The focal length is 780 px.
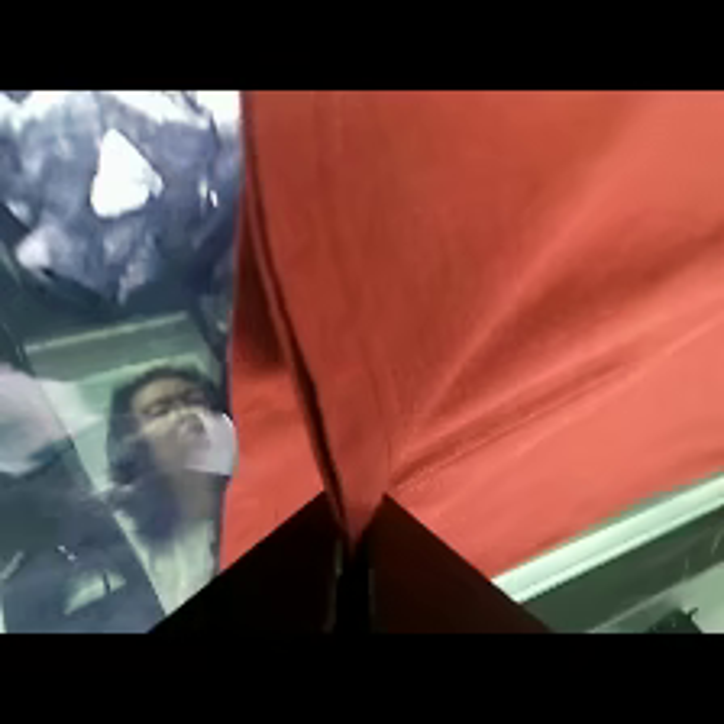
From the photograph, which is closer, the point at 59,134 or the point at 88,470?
the point at 59,134

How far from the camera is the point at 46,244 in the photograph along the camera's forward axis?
18.1 cm

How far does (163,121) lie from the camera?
0.175m

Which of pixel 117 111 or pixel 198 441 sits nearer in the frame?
pixel 117 111

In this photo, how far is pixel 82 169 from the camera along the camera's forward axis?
0.173 metres

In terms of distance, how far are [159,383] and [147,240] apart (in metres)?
0.048

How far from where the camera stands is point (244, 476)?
269 millimetres

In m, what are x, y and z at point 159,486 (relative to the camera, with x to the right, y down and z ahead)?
(-0.058, 0.036, 0.252)

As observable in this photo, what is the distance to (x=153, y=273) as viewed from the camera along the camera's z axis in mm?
200

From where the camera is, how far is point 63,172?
0.563ft

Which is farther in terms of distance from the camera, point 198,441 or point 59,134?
point 198,441

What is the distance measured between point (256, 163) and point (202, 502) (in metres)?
0.125

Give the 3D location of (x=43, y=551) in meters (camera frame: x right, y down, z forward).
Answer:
(-0.093, 0.056, 0.245)

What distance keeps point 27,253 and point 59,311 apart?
0.019 m

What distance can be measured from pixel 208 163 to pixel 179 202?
1.2 centimetres

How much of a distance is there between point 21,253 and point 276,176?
0.212ft

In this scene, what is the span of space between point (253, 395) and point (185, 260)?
5.8cm

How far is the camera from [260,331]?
0.755ft

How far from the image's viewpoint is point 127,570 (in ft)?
0.889

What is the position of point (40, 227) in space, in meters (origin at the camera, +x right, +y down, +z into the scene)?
(-0.068, -0.034, 0.177)

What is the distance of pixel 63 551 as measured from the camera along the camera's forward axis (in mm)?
249
